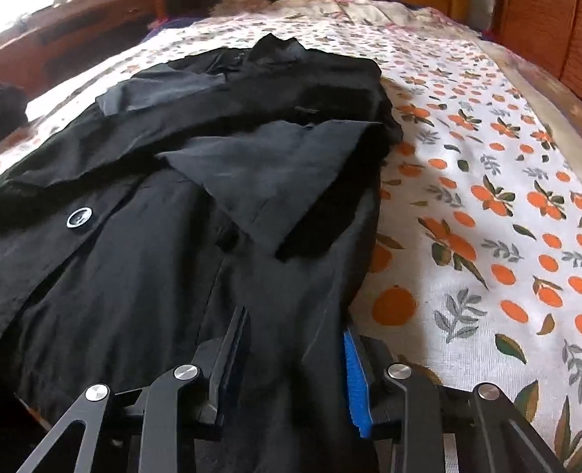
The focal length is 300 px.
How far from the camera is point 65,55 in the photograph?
0.958 meters

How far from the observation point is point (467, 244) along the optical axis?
0.600ft

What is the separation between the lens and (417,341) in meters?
0.119

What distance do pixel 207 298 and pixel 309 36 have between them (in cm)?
78.8

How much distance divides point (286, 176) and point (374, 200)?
0.169ft

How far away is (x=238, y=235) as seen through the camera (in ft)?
0.554

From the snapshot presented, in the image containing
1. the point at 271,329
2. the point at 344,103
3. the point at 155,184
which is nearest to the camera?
the point at 271,329

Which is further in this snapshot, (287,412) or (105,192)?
(105,192)

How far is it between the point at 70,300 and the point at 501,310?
0.798 feet

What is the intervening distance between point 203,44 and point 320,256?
2.577ft

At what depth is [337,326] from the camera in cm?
11.2

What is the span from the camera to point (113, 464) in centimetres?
4.7

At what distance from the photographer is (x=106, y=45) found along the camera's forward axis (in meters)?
1.172

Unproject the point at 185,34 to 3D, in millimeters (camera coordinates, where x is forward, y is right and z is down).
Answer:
(903, -396, -760)

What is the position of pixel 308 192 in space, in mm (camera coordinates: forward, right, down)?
(157, 9, -23)

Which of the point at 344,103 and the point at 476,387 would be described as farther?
the point at 344,103

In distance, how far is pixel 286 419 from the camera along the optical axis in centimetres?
10.2

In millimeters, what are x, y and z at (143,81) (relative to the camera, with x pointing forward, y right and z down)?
(409, -242, -254)

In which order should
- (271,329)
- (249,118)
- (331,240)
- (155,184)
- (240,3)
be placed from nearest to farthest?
(271,329) < (331,240) < (155,184) < (249,118) < (240,3)

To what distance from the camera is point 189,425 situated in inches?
2.40

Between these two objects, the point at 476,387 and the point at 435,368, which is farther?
the point at 435,368

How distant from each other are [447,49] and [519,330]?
85.5 centimetres

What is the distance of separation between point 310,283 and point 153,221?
0.111 m
